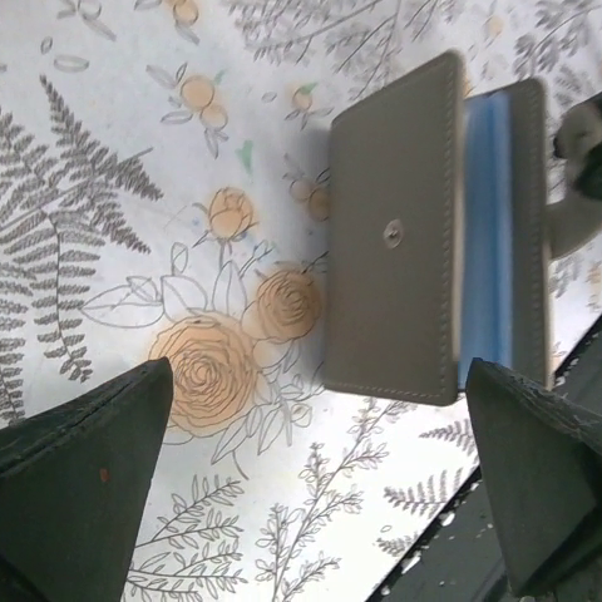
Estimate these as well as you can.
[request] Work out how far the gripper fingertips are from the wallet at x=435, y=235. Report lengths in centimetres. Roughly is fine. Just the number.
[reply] 5
